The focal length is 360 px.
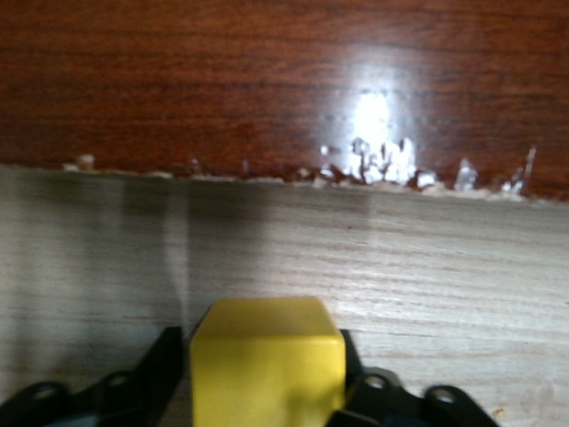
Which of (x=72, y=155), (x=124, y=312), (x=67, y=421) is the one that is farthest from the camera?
(x=124, y=312)

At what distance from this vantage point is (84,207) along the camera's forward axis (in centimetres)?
15.3

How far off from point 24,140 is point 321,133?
59 millimetres

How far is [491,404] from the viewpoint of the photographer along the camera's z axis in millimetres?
167

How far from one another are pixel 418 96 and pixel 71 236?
0.488 ft

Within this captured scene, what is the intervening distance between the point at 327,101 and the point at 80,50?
0.05 m

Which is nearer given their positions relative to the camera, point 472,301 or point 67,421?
point 67,421

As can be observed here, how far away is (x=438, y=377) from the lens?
0.542ft

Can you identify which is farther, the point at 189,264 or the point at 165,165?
the point at 189,264

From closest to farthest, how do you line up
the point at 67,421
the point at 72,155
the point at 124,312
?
the point at 72,155, the point at 67,421, the point at 124,312

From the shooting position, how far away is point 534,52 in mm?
75

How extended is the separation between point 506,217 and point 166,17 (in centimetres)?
16.3

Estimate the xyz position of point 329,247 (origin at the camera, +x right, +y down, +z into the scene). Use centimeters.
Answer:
(2.0, 1.5, 16.0)

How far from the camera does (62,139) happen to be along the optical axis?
0.07 metres

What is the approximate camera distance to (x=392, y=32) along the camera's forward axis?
7.3 centimetres

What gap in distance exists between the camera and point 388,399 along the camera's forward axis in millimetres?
104

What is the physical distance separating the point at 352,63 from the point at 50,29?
2.38 inches

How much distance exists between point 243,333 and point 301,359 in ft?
0.07

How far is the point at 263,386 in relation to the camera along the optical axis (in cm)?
11.1

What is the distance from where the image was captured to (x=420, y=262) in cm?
16.3

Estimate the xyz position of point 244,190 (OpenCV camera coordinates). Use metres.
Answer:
(-0.017, -0.010, 0.157)

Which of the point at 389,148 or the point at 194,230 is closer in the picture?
the point at 389,148

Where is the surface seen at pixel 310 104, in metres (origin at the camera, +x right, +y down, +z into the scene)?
(0.005, -0.022, 0.073)
